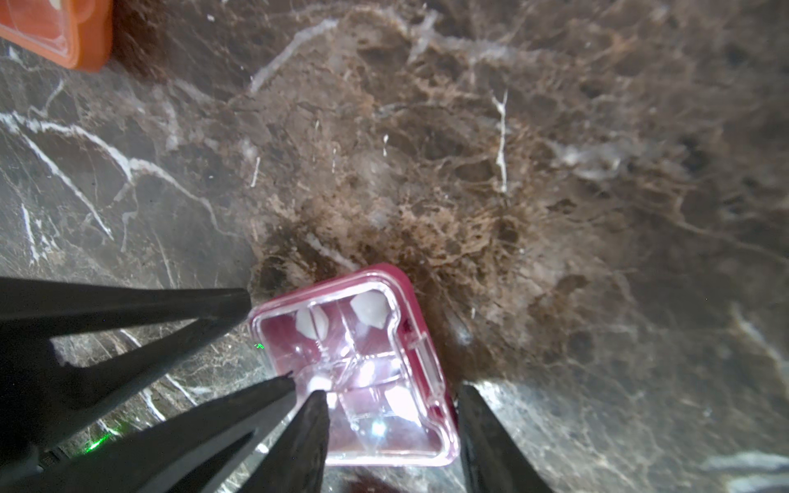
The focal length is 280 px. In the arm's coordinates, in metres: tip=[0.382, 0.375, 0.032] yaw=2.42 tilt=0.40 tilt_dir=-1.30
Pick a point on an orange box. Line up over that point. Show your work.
Orange box: at (70, 23)
Going straight down, the gripper lands at: (399, 391)
Error right in the picture ≈ -0.129 m
Error up in the picture ≈ 0.122 m
Picture right, in the arm's axes = (cos(yaw), sin(yaw)) = (cos(2.42), sin(2.42)) = (-0.751, 0.661)
Picture up, in the arm's axes = (-sin(yaw), cos(yaw)) = (-0.661, -0.751)
Move = error right × picture right + error up × picture up = -0.129 × (-0.751, 0.661) + 0.122 × (-0.661, -0.751) = (0.016, -0.177) m
Target = tip + move = (0.382, 0.375) + (0.016, -0.177) = (0.398, 0.198) m
Distance to move = √(0.016² + (-0.177)²) = 0.178 m
Lined up to begin with (within 0.02 m)? 0.178 ≥ 0.02, so no
